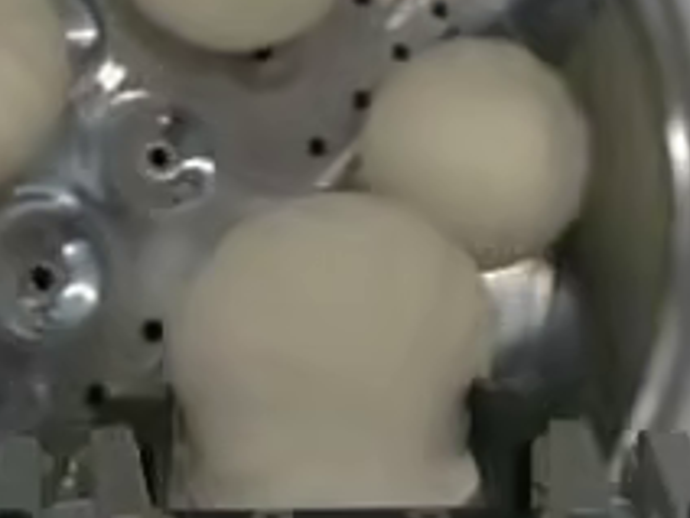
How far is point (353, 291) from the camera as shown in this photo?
23.6 cm

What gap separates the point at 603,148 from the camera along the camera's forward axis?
1.110ft

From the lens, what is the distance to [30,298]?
0.296 meters

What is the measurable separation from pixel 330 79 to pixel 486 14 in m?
0.062

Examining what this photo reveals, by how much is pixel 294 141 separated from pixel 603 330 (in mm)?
110

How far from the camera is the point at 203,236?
1.043ft

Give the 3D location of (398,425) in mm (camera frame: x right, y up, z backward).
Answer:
(11, -35, -235)

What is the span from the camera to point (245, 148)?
12.97 inches

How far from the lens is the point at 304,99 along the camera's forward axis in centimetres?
34.0

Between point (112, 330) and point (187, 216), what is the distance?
0.040 m

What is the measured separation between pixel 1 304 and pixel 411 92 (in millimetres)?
139

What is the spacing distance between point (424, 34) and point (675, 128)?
89mm

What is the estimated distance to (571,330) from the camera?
340 millimetres

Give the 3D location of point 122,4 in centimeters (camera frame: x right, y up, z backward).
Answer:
(-6.9, 7.8, -32.3)

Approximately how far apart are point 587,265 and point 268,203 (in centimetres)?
10.2

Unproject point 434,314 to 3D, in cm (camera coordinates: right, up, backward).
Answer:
(1.9, -1.2, -24.0)

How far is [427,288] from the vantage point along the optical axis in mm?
240

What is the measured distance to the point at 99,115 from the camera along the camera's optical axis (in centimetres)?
31.3
